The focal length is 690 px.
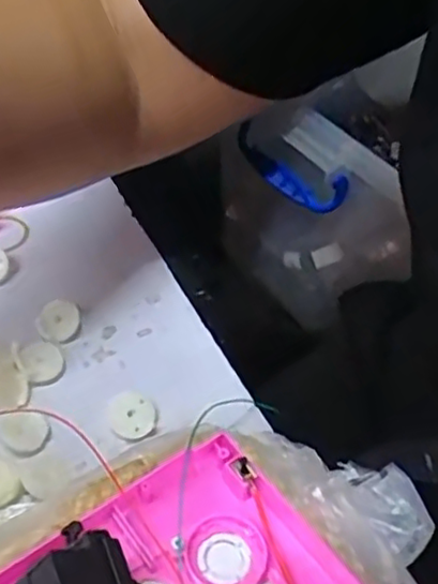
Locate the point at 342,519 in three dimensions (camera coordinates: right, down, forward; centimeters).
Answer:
(4.7, 8.8, 26.5)

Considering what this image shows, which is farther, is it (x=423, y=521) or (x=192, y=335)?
(x=192, y=335)

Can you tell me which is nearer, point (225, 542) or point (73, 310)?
point (225, 542)

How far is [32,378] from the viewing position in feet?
1.102

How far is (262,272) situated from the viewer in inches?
34.77

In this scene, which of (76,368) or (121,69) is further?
(76,368)

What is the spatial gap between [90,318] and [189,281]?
61.9 cm

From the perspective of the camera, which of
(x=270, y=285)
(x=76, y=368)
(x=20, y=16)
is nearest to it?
(x=20, y=16)

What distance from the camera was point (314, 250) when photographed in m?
0.809

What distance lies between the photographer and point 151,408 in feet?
1.079

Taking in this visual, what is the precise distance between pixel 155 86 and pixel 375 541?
204mm

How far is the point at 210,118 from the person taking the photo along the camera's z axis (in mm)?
326

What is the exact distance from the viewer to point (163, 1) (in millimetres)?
291

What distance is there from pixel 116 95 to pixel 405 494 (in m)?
0.199

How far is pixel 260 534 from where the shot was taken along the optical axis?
26.2 centimetres

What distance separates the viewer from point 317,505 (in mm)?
267

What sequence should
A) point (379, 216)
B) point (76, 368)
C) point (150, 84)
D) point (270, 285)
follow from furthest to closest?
point (270, 285) > point (379, 216) > point (76, 368) > point (150, 84)

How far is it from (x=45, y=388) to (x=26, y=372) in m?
0.013

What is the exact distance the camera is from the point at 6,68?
0.252m

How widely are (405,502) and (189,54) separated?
202mm

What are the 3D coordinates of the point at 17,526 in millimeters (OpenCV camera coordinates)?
(-77, 90, 255)

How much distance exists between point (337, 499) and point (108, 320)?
6.30 inches

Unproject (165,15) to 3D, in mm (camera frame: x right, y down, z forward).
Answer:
(-22, -112, 292)
